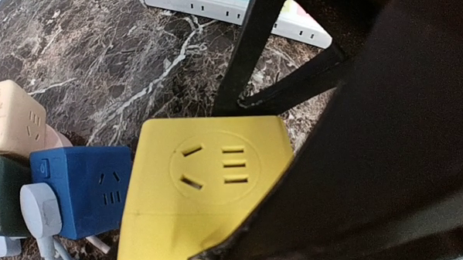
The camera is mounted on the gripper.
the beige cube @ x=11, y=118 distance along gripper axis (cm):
8
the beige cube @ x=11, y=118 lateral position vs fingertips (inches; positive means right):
-6
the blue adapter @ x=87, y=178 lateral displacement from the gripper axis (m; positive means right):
-0.09
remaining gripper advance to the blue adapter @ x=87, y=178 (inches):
2
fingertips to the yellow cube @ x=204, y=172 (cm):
3
